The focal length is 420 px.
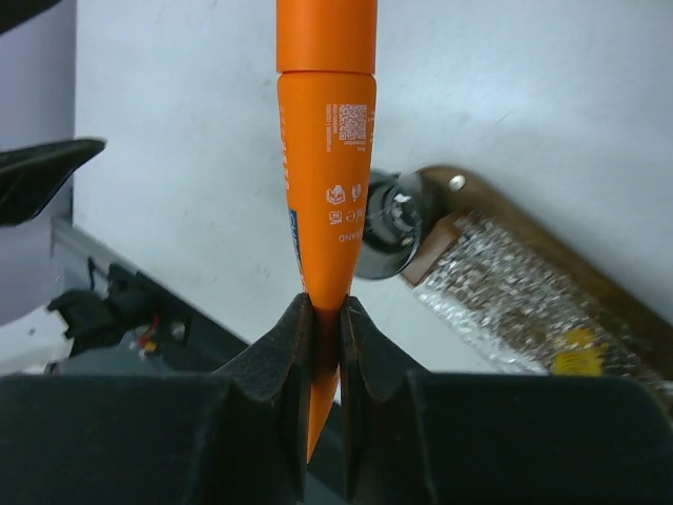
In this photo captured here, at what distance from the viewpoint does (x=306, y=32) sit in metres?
0.105

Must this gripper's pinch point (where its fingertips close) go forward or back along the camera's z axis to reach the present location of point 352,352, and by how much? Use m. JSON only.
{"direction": "back", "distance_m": 0.059}

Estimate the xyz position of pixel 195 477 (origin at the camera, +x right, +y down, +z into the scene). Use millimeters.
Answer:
(-10, 16, 30)

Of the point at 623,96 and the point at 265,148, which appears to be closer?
the point at 623,96

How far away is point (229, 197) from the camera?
554mm

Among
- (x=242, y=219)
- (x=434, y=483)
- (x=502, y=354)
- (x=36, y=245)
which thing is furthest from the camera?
(x=36, y=245)

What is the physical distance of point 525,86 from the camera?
35.1 centimetres

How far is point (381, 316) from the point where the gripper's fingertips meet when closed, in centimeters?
33.2

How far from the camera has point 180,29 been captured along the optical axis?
53.5 centimetres

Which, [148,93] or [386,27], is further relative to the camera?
[148,93]

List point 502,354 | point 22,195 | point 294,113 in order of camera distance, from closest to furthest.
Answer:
1. point 294,113
2. point 22,195
3. point 502,354

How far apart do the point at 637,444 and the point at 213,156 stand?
22.49 inches

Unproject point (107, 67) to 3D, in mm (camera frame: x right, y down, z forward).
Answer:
(-346, -280, 625)

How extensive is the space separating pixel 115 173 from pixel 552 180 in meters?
0.636

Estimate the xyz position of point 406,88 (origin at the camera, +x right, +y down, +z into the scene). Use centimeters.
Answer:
(7.1, -15.8, 40.3)

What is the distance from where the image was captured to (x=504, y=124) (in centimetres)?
36.6

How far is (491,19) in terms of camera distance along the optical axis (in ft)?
1.158

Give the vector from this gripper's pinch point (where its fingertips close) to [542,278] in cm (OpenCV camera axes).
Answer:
(15.3, 0.1, 14.7)

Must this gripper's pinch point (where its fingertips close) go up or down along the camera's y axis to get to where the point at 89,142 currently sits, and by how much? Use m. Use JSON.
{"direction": "up", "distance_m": 0.075}

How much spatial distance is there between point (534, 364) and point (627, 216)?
14.7 centimetres

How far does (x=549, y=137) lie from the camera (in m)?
0.350

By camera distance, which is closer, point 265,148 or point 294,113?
point 294,113

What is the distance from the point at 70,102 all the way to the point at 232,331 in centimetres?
51.7

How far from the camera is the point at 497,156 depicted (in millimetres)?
374

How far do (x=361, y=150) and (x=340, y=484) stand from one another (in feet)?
1.847

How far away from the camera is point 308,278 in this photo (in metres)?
0.131

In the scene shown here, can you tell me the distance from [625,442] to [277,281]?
0.522m
